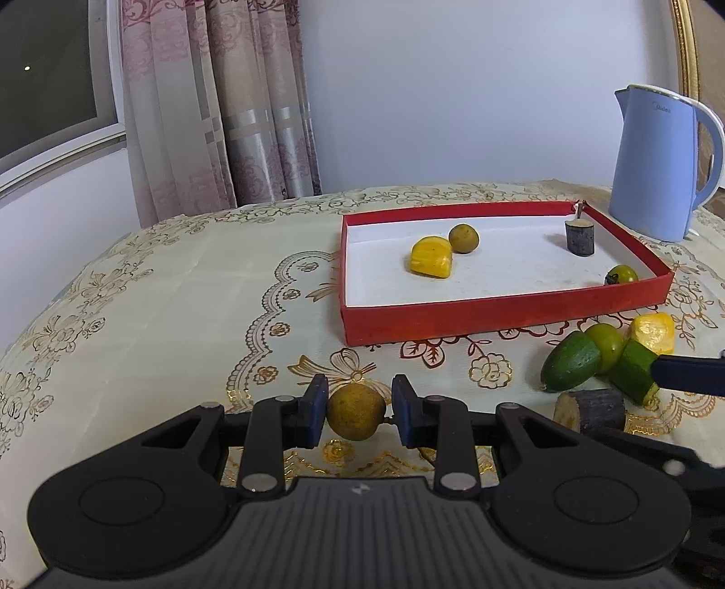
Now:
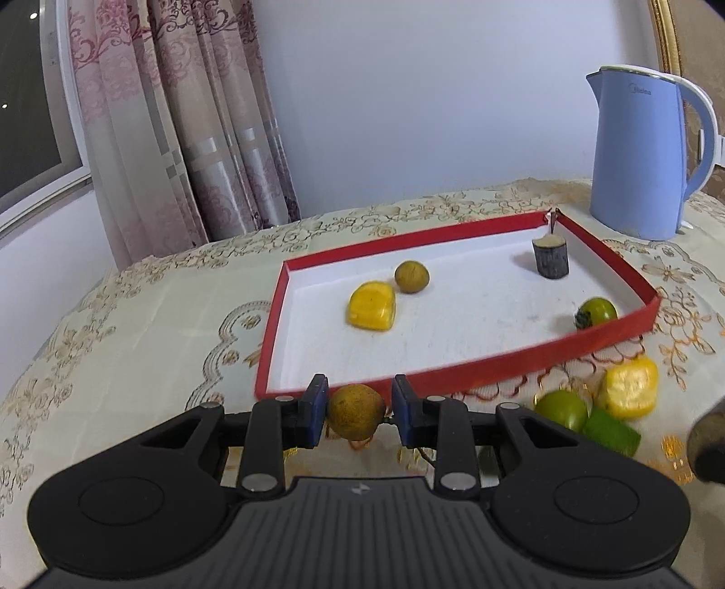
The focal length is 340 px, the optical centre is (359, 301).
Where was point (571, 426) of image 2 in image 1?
[614, 350]
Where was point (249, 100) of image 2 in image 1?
[288, 81]
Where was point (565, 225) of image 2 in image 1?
[590, 215]
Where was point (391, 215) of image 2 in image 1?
[432, 194]
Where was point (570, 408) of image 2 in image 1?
[612, 338]
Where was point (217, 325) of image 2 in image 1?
[272, 268]
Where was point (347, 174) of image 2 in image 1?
[373, 163]
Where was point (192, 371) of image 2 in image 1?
[249, 305]
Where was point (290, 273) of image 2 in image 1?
[349, 227]
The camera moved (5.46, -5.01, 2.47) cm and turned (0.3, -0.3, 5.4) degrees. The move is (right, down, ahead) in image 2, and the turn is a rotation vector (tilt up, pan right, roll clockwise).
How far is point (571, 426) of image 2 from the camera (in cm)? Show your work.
Same point in image 1: (614, 350)
Lens distortion: too large to triangulate
Depth ≈ 14.6 cm
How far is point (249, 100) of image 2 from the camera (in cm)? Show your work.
Same point in image 1: (288, 81)
Lens distortion: too large to triangulate
Depth ≈ 88.3 cm
